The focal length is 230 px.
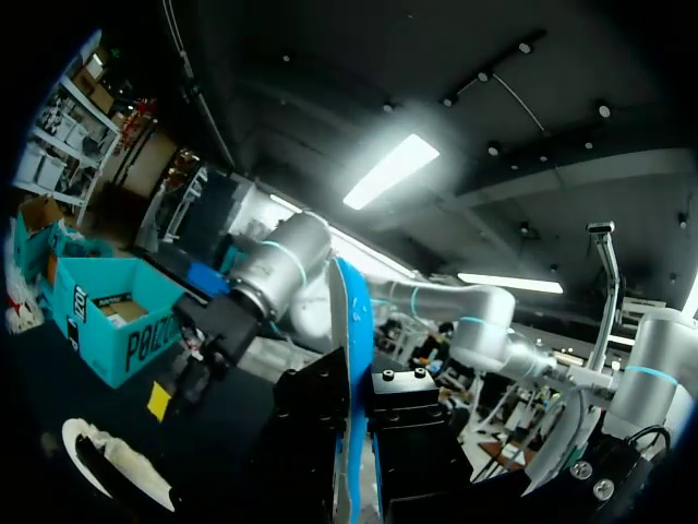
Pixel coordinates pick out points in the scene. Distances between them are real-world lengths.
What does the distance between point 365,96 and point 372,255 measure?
10.321 ft

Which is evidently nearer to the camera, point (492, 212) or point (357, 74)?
point (357, 74)

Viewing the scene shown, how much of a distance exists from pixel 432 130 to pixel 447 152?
278 mm

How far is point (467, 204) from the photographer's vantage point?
2.243 meters

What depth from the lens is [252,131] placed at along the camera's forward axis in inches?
106.96

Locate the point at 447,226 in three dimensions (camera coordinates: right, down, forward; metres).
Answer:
(1.327, -0.595, 3.088)

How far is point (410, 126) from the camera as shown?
1802 millimetres

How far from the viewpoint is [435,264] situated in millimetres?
4475

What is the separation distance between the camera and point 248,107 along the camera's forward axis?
7.308ft

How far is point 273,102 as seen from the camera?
205.8 cm

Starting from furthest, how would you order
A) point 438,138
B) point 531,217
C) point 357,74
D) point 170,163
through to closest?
point 170,163, point 531,217, point 438,138, point 357,74

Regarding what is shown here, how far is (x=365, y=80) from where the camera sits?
4.867ft

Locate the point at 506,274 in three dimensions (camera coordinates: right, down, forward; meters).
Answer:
(2.588, 0.109, 3.336)

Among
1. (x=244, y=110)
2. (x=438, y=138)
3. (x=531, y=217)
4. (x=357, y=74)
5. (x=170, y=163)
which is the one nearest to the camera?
(x=357, y=74)

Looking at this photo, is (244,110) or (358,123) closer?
(358,123)

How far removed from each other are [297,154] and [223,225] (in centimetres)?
159.4

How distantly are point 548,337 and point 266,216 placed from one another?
617.0cm

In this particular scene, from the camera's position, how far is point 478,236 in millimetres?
2894

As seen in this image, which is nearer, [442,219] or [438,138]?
[438,138]

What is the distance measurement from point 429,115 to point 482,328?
1879 mm

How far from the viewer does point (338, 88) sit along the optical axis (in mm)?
1670

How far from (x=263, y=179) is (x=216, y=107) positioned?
1729 millimetres

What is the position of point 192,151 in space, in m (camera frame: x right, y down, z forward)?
(-2.867, -2.061, 2.927)
